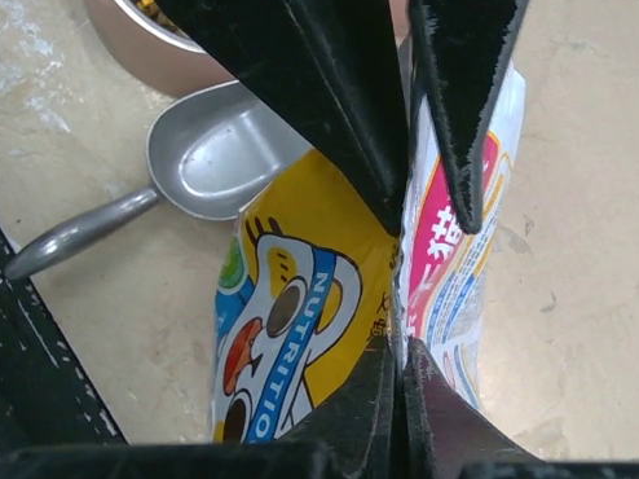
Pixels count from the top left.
Estimate depth: the scoop.
39.1 centimeters
How far to the left or right of where the gripper is pointing is the scoop?
12.5 centimeters to the left
